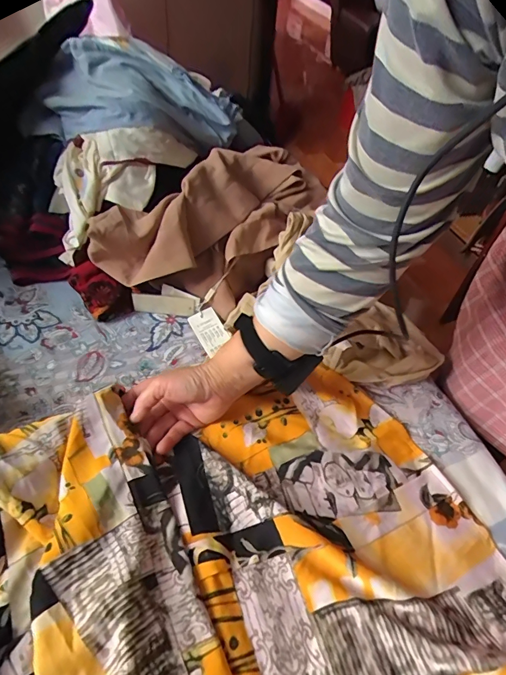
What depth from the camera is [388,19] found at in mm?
253

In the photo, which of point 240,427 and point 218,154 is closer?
point 240,427

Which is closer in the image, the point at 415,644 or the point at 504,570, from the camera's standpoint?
the point at 415,644

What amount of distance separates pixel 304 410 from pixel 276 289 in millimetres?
177

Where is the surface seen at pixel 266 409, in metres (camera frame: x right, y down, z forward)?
(0.016, 0.089, 0.508)

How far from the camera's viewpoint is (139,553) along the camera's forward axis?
376 millimetres

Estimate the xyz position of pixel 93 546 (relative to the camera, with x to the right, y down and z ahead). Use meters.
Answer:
(-0.146, 0.192, 0.377)

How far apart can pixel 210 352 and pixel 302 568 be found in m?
0.283

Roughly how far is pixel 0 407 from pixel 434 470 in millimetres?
506

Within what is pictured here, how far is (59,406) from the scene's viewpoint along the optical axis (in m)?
0.486

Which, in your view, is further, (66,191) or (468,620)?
(66,191)

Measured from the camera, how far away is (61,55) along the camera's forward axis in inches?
23.83

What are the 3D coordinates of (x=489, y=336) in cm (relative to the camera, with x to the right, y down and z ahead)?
(28.1, -0.2, 48.7)

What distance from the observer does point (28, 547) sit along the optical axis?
1.264ft

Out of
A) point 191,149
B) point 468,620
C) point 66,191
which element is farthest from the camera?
point 191,149

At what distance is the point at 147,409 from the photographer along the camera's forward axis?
0.466 meters

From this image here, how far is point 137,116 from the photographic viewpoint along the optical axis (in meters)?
0.585

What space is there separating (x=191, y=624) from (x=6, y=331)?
0.421m

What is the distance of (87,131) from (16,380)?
365 millimetres

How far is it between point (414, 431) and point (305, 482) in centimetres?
15.5

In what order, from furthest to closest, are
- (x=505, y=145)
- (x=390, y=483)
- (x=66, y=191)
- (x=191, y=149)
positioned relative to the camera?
(x=191, y=149)
(x=66, y=191)
(x=390, y=483)
(x=505, y=145)

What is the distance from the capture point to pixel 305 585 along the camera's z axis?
38.9cm

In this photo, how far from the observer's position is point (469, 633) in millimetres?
374
